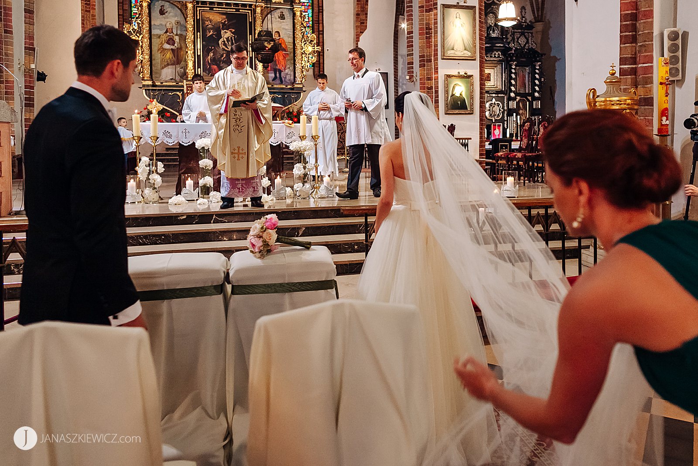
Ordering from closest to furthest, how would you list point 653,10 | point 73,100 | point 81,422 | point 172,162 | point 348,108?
point 81,422
point 73,100
point 653,10
point 348,108
point 172,162

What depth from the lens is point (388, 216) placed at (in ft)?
10.9

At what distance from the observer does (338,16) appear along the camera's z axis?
54.0ft

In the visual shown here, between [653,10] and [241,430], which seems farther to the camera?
[653,10]

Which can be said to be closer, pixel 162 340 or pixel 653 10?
pixel 162 340

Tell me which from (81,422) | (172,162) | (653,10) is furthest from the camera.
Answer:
(172,162)

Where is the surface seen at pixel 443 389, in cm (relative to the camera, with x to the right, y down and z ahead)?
(46, 76, 282)

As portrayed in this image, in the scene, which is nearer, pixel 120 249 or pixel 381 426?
pixel 381 426

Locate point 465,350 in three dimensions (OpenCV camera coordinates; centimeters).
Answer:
(58, 59, 292)

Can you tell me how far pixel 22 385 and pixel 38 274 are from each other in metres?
0.69

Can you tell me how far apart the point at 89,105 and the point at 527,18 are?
18781mm

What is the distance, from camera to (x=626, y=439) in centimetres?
171

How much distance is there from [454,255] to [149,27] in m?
14.8

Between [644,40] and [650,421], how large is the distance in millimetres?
5470

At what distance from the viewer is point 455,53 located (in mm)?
11555

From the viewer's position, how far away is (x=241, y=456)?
280 cm

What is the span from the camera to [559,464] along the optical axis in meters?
2.11

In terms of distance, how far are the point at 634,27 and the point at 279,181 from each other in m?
5.13

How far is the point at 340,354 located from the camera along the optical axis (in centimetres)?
169

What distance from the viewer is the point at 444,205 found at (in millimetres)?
3047

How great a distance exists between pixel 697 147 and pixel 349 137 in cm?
463

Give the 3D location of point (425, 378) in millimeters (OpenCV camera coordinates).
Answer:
(238, 456, 1820)

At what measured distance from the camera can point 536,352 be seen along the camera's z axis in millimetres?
2201
